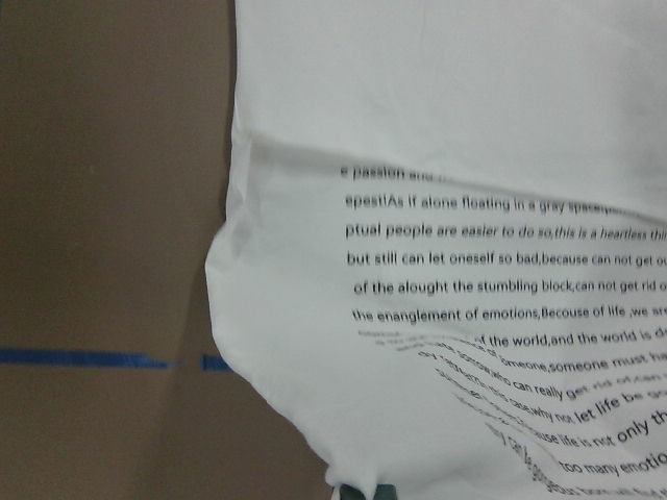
Q1. How much distance lies between the spot at pixel (216, 239) and the spot at pixel (103, 142), point to point?
(1) 176 mm
(2) 106 mm
A1. 2

Q2. At what distance from the camera does the spot at pixel (205, 301) appear?
(1) 80 mm
(2) 132 mm
(3) 360 mm
(4) 217 mm
A2. 3

Q3. i need the depth for the spot at pixel (70, 461)
(1) 184 mm
(2) 338 mm
(3) 618 mm
(4) 101 mm
A3. 2

Q4. Where along the depth axis is the spot at pixel (42, 344), counting from the camera?
(1) 337 mm
(2) 532 mm
A4. 1

Q5. Estimate the camera's range to the spot at pixel (109, 200).
(1) 189 mm
(2) 350 mm
(3) 1210 mm
(4) 651 mm
A5. 2

Q6. what's the real distance the spot at pixel (205, 301) to the spot at pixel (109, 200)
(1) 15 mm
(2) 28 mm
(3) 53 mm
(4) 100 mm
A6. 4

Q7. How far off is the spot at pixel (103, 142) from whoever took this picture?
(1) 351 mm
(2) 1150 mm
(3) 636 mm
(4) 2080 mm
A7. 1

Q8. Report the point-to-point distance between the spot at pixel (97, 343) and the spot at pixel (42, 344).
(1) 25 mm
(2) 18 mm
(3) 36 mm
A8. 3

